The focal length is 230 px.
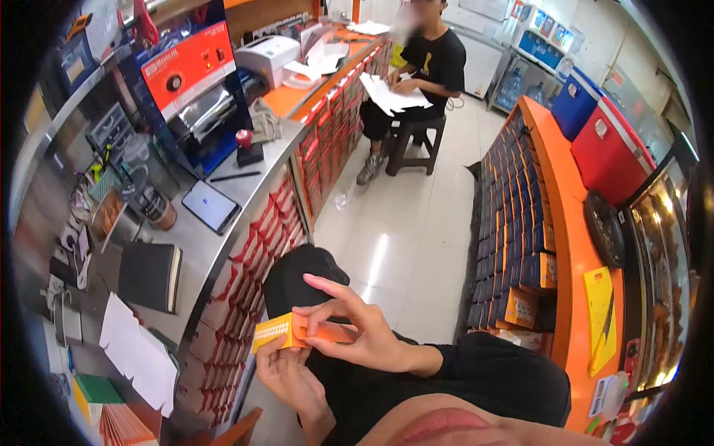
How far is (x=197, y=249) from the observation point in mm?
376

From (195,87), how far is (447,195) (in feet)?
5.21

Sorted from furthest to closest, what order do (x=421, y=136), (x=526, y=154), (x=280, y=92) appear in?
1. (x=421, y=136)
2. (x=526, y=154)
3. (x=280, y=92)

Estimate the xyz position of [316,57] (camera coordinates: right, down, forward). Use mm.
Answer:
(-197, -747, 834)

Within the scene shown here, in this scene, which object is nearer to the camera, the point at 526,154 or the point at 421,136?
the point at 526,154

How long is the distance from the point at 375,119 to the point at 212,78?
0.94m

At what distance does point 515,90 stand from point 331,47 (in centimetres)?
246.0

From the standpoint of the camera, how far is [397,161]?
1483mm

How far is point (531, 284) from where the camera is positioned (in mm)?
617

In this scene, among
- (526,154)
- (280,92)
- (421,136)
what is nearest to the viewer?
(280,92)

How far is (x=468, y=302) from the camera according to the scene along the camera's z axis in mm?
1040

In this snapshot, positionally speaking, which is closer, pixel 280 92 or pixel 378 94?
pixel 280 92

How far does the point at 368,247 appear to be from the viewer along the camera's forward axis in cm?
129.7

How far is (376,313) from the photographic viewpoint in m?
0.23

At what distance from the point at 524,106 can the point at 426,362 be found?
1341 millimetres

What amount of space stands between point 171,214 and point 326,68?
70.6cm

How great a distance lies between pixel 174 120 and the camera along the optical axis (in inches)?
12.55

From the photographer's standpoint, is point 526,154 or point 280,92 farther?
point 526,154

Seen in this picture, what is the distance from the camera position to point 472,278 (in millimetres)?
1103

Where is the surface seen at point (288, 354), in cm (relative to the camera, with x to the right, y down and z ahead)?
(-8.4, 15.8, 22.6)

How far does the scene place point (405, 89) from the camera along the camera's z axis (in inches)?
38.60

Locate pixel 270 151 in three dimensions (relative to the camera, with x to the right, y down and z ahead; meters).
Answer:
(-0.217, -0.168, 0.506)

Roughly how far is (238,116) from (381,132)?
0.89 m
